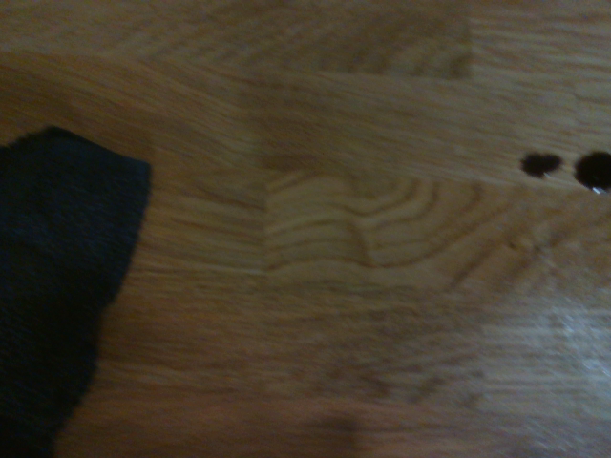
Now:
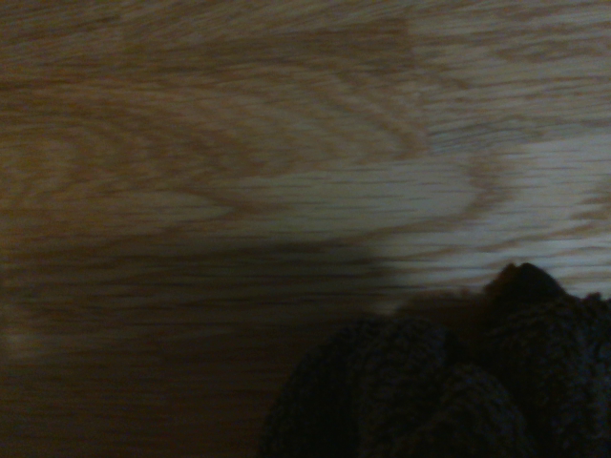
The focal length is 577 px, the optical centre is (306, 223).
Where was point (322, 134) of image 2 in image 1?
out of view
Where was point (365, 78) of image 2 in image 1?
out of view
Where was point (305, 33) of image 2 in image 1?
out of view
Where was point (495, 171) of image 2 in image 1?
out of view
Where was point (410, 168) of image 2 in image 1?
out of view
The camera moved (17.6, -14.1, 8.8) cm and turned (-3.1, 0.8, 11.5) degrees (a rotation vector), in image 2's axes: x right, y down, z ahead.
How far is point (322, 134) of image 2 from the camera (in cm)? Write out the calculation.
Same point in image 1: out of view, so can't triangulate
Estimated depth: about 18.4 cm
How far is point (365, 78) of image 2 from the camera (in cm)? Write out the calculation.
Same point in image 1: out of view, so can't triangulate
Estimated depth: about 18.4 cm
